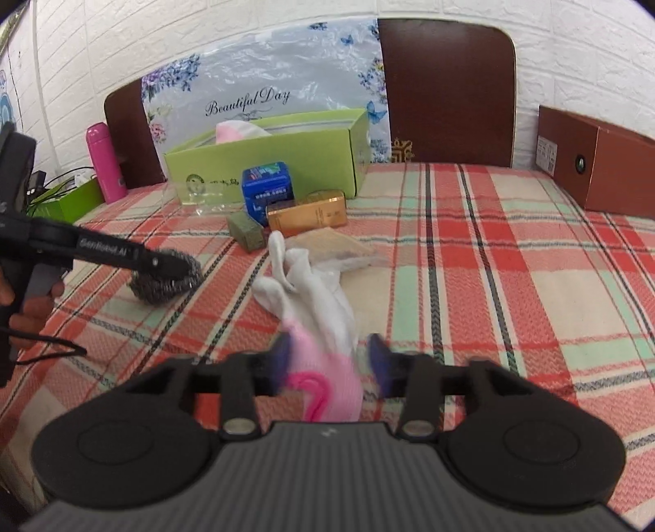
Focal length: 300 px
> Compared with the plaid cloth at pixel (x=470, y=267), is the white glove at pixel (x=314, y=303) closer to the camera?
yep
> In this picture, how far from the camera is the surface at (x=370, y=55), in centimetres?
37.9
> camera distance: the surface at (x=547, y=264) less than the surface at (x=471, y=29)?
yep
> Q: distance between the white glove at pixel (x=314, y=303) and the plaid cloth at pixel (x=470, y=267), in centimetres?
15.3
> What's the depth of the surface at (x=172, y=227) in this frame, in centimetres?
37.9
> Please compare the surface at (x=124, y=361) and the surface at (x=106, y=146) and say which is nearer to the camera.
surface at (x=124, y=361)
